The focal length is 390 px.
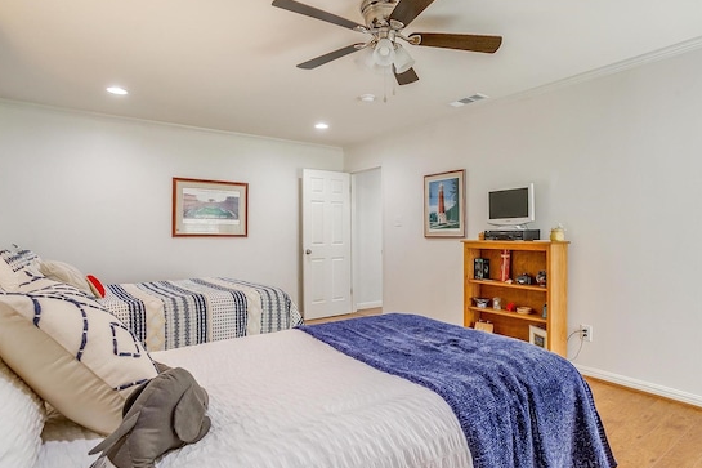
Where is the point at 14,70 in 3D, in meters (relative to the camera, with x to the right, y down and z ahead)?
(-2.56, -1.25, 3.17)

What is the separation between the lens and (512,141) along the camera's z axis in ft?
12.2

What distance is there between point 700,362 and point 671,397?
1.05ft

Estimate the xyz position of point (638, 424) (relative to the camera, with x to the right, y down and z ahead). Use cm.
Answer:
(180, 119, 235)

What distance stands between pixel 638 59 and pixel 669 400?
2.48 m

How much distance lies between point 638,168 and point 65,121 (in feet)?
17.3

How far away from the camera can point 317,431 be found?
3.39 feet

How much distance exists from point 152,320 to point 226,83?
1.96m

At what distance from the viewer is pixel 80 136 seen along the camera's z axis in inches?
167

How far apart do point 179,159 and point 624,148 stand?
450cm

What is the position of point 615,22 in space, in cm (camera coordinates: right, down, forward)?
(160, -128, 231)

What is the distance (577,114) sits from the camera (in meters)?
3.22

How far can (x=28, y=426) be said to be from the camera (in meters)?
0.91

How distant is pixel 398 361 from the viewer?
155cm

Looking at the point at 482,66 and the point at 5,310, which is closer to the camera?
the point at 5,310

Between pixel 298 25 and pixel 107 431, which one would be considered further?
pixel 298 25

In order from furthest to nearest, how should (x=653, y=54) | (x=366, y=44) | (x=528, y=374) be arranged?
(x=653, y=54)
(x=366, y=44)
(x=528, y=374)

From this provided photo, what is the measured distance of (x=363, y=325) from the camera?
213 centimetres

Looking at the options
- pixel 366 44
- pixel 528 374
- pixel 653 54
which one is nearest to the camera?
pixel 528 374

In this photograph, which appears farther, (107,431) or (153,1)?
(153,1)

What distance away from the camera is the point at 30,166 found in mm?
4018

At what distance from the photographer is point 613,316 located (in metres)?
3.00

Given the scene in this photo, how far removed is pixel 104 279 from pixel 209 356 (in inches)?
130
